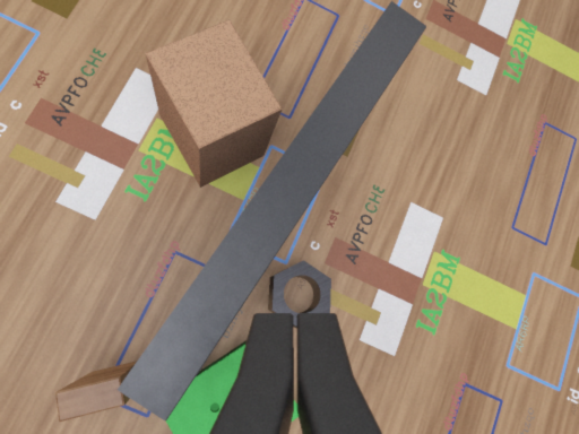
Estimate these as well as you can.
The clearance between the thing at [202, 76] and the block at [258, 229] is 1.8 centimetres.
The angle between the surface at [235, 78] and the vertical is 90 degrees.
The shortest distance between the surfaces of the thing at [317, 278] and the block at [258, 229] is 1.4 centimetres.
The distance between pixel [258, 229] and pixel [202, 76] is 11.0 centimetres.
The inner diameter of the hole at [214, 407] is 0.6 centimetres.
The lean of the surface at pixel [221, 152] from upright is 0 degrees.
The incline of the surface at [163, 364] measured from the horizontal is 0 degrees.
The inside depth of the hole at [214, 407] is 0.5 centimetres.
